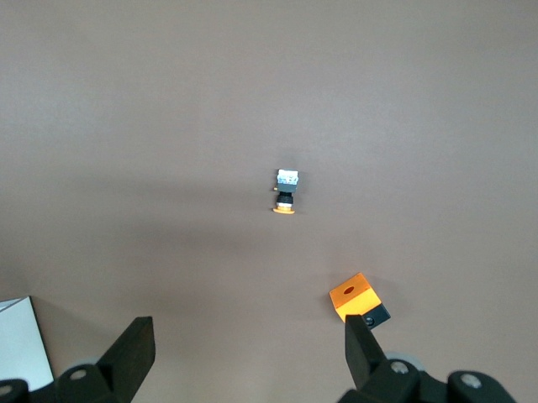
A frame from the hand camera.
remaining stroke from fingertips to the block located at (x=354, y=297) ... 0.366 m
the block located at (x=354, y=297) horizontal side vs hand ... right
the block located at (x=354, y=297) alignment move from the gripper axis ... right by 0.154 m, down by 0.143 m
